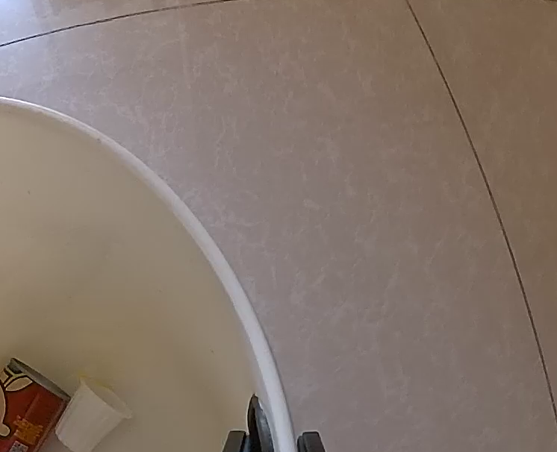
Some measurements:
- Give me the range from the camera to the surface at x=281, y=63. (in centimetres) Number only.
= 42.7
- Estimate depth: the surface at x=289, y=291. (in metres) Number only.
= 0.356
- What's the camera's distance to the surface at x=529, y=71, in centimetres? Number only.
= 46.5
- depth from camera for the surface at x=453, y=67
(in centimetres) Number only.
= 45.1
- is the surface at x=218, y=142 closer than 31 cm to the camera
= No.
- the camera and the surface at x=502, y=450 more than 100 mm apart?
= Yes.
